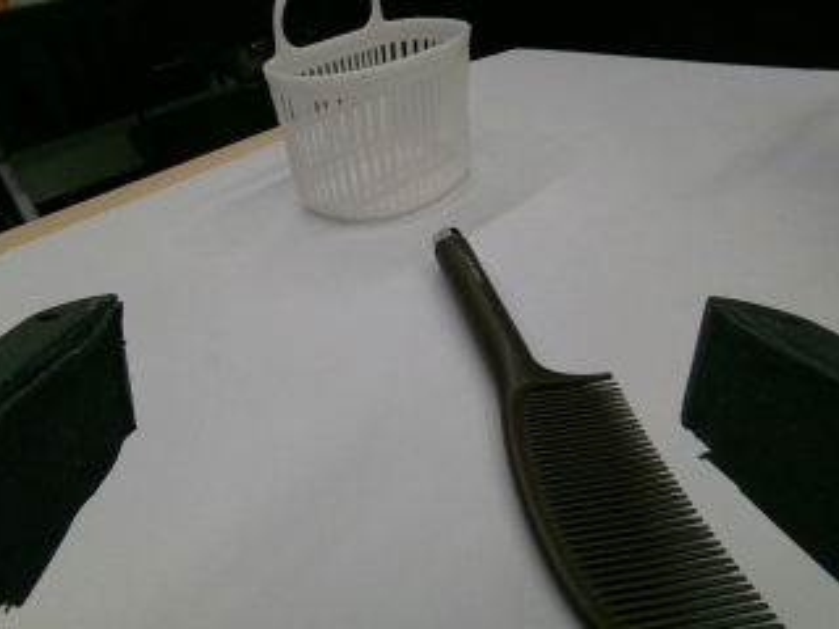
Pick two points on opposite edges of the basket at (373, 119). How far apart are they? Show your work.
Real size ≈ 11.9 cm
Opposite edges: (276, 111), (468, 111)
Apparent size = 468 - 276 = 192 px
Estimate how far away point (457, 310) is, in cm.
27.8
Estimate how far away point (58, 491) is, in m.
0.073
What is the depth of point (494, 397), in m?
0.228
